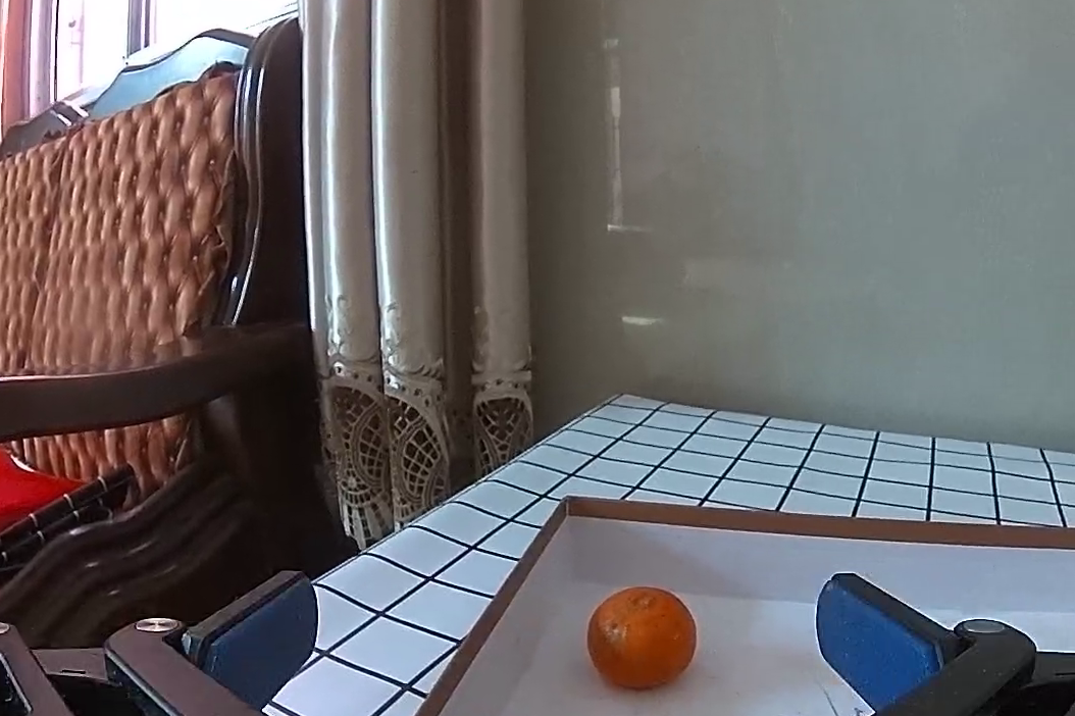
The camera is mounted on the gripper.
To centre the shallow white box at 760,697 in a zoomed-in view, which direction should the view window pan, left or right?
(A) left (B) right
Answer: B
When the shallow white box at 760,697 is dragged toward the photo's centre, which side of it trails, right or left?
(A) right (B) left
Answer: A
